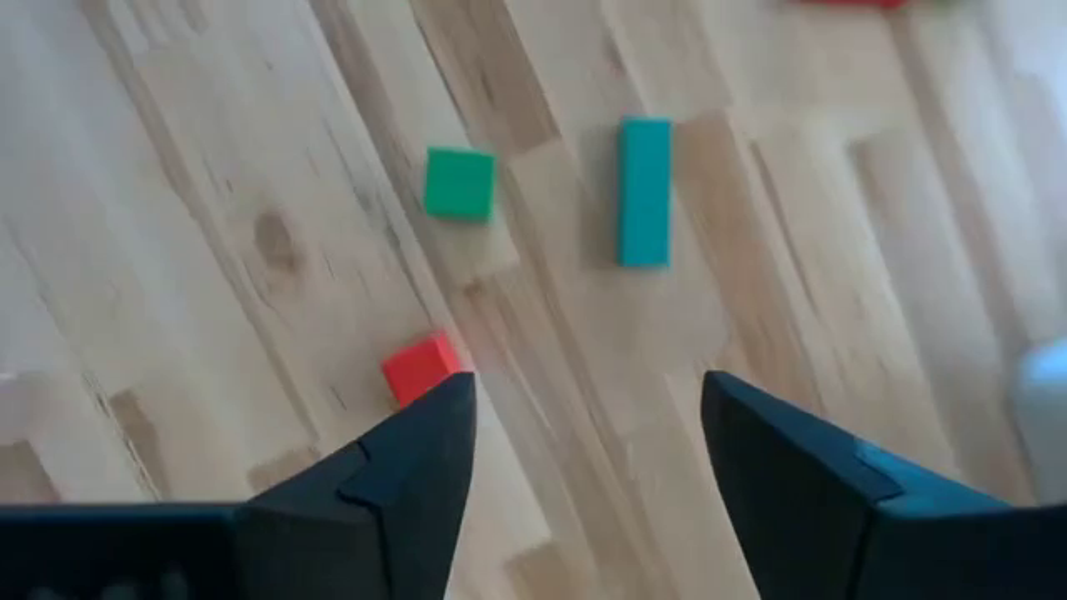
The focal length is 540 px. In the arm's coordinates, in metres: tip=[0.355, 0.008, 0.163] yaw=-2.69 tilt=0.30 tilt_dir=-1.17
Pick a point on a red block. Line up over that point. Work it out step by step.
Red block: pixel (424, 364)
Going straight down, the gripper lands at: (558, 318)
Error right in the picture ~ -0.064 m
Error up in the picture ~ -0.019 m
Picture right, in the arm's axes = (cos(yaw), sin(yaw)) = (cos(-2.69), sin(-2.69)) = (-0.900, -0.436)
Picture up, in the arm's axes = (-sin(yaw), cos(yaw)) = (0.436, -0.900)
Move = error right * picture right + error up * picture up = -0.064 * (-0.900, -0.436) + (-0.019) * (0.436, -0.900) = (0.049, 0.045) m
Goal = tip + move = (0.355, 0.008) + (0.049, 0.045) = (0.404, 0.053) m
Length of the move = sqrt(0.049**2 + 0.045**2) = 0.067 m
Lined up already (within 0.02 m)? 0.067 >= 0.02, so no
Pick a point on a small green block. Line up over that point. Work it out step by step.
Small green block: pixel (460, 169)
Going straight down, the gripper lands at: (558, 318)
Error right in the picture ~ -0.046 m
Error up in the picture ~ 0.070 m
Picture right, in the arm's axes = (cos(yaw), sin(yaw)) = (cos(-2.69), sin(-2.69)) = (-0.900, -0.436)
Picture up, in the arm's axes = (-sin(yaw), cos(yaw)) = (0.436, -0.900)
Move = error right * picture right + error up * picture up = -0.046 * (-0.900, -0.436) + 0.070 * (0.436, -0.900) = (0.072, -0.043) m
Goal = tip + move = (0.355, 0.008) + (0.072, -0.043) = (0.427, -0.035) m
Length of the move = sqrt(0.072**2 + (-0.043)**2) = 0.084 m
Lined up already (within 0.02 m)? 0.084 >= 0.02, so no
